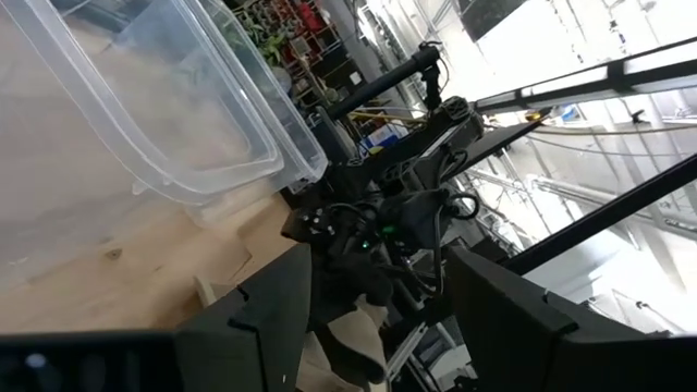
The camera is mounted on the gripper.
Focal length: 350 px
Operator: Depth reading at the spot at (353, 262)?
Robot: Roughly 375 millimeters
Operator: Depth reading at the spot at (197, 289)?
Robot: Roughly 326 millimeters
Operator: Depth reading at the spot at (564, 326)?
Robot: Roughly 61 millimeters
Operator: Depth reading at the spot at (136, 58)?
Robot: Roughly 374 millimeters
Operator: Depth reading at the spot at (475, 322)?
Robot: Roughly 87 millimeters
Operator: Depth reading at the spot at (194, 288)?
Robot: Roughly 328 millimeters
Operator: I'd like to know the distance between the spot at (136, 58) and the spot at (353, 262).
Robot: Roughly 319 millimeters
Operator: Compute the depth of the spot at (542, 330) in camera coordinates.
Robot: Roughly 62 millimeters
